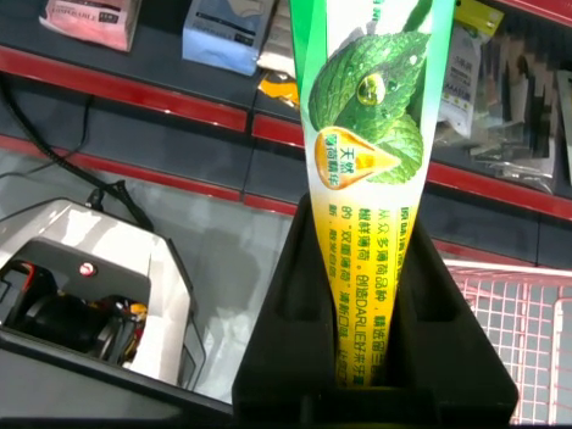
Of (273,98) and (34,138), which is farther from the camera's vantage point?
(34,138)

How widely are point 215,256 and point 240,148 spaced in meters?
0.317

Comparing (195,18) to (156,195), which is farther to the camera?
(156,195)

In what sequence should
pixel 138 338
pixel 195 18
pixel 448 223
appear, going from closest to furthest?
pixel 195 18
pixel 138 338
pixel 448 223

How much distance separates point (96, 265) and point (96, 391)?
2.481 ft

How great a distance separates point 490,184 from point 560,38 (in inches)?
12.28

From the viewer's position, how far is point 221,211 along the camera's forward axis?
3.818ft

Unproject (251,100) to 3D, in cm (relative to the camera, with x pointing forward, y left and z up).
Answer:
(68.2, 5.8, 19.2)

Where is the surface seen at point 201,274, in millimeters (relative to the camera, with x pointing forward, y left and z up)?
(1147, 237, -172)

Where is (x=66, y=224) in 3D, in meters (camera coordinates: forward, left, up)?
(0.959, 0.505, -0.025)

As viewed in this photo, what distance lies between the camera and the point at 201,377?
1.128 meters

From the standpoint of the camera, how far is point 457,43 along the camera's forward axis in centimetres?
61.9

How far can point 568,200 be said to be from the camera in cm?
70.6

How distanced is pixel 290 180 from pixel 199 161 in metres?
0.245

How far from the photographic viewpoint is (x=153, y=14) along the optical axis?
680mm

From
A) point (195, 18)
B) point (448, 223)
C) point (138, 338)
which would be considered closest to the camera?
point (195, 18)

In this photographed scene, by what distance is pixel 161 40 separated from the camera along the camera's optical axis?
0.676 metres

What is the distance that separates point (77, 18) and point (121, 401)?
1.988ft

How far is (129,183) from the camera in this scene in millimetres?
1151

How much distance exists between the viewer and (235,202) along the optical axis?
1170mm

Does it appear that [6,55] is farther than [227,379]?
No

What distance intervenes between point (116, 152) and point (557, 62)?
101.3cm

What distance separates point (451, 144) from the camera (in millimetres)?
654
